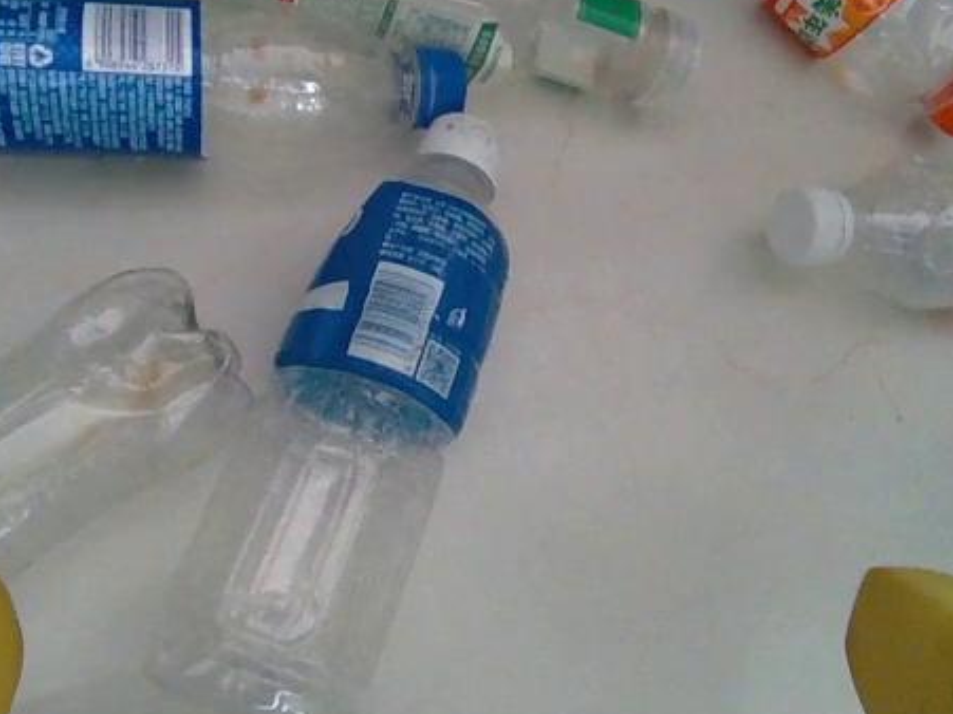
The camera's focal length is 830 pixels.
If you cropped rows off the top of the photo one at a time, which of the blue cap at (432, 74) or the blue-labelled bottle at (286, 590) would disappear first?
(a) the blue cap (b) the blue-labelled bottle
(a)
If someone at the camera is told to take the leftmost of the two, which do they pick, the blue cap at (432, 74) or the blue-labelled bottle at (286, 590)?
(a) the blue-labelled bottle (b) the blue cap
(a)
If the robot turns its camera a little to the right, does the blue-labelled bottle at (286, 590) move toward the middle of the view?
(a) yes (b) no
(b)
